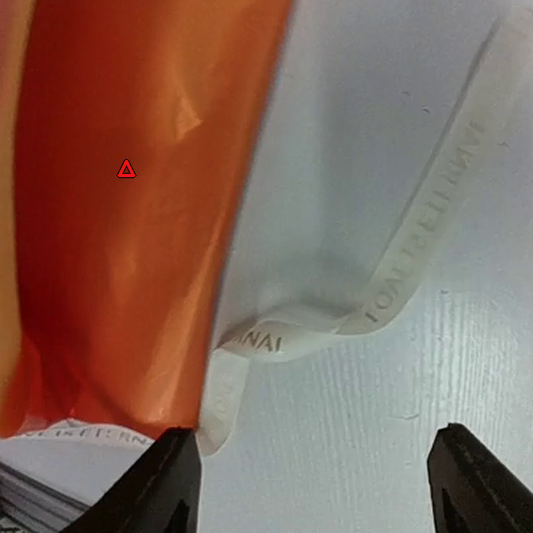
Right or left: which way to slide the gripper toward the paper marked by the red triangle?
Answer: left
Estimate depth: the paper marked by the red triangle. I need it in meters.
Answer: 0.227
